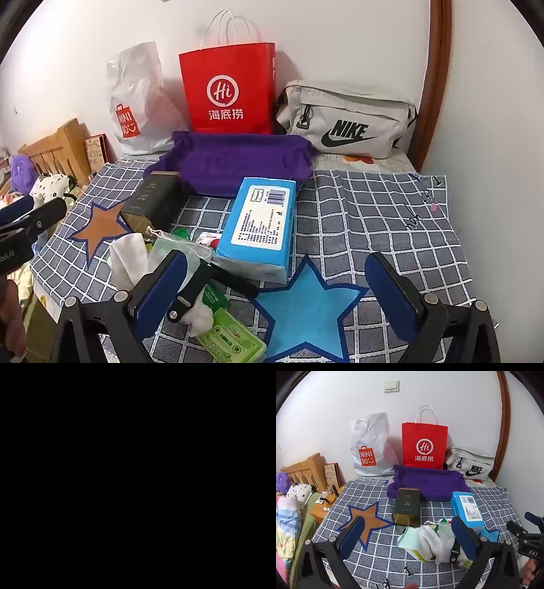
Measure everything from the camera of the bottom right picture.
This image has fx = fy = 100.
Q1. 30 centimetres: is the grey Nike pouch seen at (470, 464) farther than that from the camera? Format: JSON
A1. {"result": true}

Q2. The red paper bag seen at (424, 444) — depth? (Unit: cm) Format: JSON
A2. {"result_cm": 47.9}

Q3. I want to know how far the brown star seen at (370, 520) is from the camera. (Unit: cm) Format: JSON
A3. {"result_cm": 32.3}

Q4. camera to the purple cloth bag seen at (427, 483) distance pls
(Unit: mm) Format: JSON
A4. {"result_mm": 496}

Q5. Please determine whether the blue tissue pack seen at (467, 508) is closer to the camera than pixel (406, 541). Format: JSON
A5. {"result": false}

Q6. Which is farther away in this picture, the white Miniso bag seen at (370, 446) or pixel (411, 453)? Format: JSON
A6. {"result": "pixel (411, 453)"}

